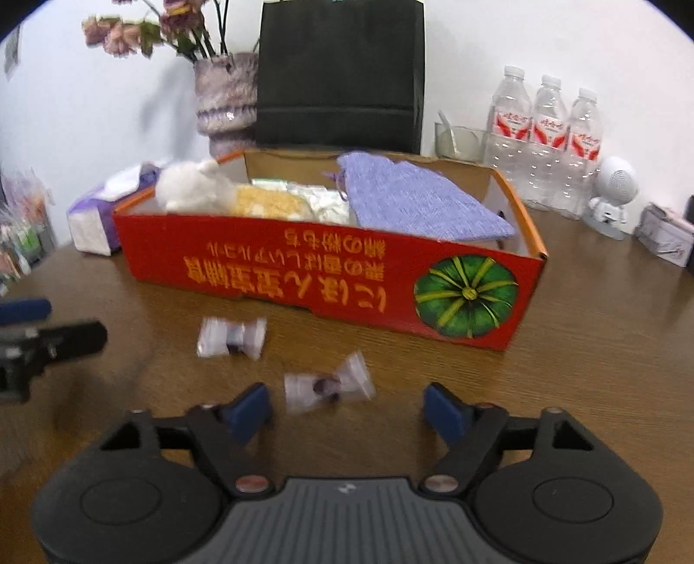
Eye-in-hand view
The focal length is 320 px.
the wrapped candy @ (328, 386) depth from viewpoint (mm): 171
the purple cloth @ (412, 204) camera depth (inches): 8.4
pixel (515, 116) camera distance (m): 0.370
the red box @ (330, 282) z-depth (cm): 19.7
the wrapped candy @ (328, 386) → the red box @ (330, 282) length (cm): 6.4
